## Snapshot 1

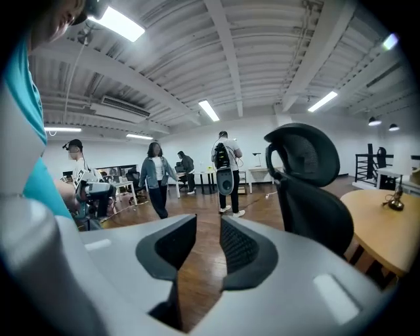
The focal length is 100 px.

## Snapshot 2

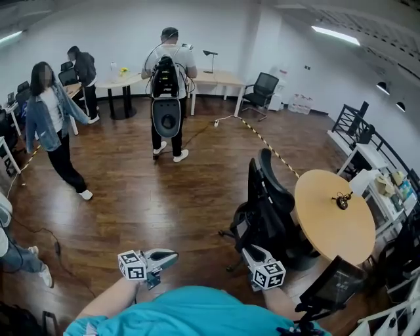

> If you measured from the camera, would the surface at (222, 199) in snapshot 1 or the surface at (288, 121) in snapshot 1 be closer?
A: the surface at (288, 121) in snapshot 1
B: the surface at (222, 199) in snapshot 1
B
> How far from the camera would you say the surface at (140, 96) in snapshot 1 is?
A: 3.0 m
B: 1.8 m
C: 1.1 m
B
